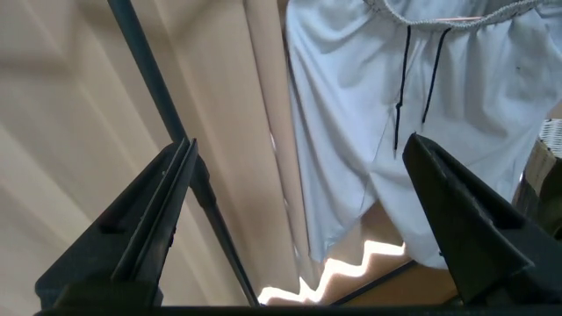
Operator: the depth at the spot at (464, 175)?
Robot: 0.114 meters
Operator: the depth at the spot at (140, 158)?
Robot: 0.535 meters
Operator: the depth at the spot at (434, 207)?
Robot: 0.123 meters
Operator: the depth at the spot at (218, 173)?
Robot: 0.664 meters
